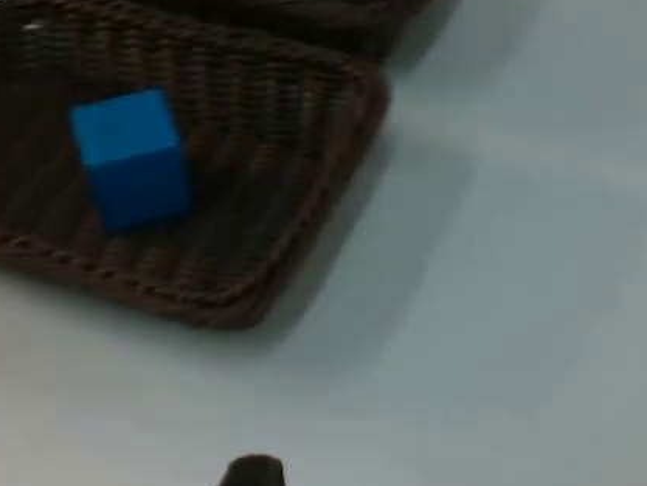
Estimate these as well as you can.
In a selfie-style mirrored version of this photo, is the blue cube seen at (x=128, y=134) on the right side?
yes
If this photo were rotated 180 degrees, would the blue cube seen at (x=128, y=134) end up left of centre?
no
